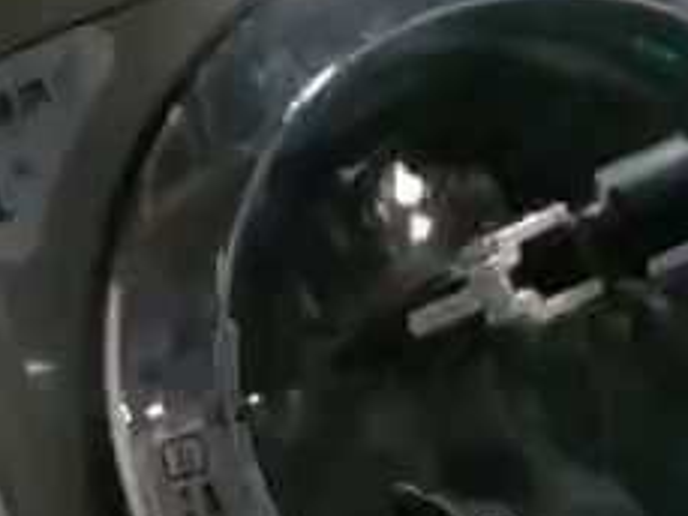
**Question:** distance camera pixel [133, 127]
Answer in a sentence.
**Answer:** The depth of pixel [133, 127] is 60.2 centimetres.

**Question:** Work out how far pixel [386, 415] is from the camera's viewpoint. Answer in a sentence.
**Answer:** Along the camera's viewing axis, pixel [386, 415] is 60.2 centimetres out.

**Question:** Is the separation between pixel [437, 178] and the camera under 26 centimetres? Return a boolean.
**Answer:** False

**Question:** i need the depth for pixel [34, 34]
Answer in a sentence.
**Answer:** Looking through the camera, pixel [34, 34] is about 60.4 centimetres away.

